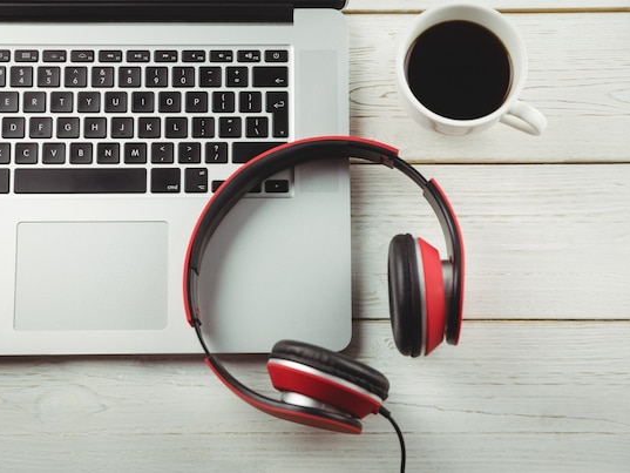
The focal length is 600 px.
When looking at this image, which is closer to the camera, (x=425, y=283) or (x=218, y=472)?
(x=425, y=283)

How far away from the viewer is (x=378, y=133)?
60 centimetres

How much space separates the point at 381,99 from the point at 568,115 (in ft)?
0.61

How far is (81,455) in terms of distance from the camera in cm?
55

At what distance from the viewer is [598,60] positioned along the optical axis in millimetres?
611

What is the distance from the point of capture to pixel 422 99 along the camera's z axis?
539 mm

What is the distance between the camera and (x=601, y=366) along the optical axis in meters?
0.57

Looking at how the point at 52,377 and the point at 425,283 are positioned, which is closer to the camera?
the point at 425,283

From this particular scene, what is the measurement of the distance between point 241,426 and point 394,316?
188 mm

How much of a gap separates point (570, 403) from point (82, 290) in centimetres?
46

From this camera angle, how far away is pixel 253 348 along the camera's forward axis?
1.74ft

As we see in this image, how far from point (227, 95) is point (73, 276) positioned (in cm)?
22

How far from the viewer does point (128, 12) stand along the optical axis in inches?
22.0

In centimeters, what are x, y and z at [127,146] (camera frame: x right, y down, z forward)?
(-17, -8, 54)

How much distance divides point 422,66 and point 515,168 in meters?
0.14

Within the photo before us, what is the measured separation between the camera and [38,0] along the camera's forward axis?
21.6 inches

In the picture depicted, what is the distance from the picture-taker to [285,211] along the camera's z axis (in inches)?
21.3

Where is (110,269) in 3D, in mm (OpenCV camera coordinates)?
(-184, 30, 535)

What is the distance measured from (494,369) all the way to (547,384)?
2.0 inches

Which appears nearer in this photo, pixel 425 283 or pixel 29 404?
pixel 425 283

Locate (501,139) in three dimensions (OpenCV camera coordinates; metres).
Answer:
(0.19, -0.10, 0.60)
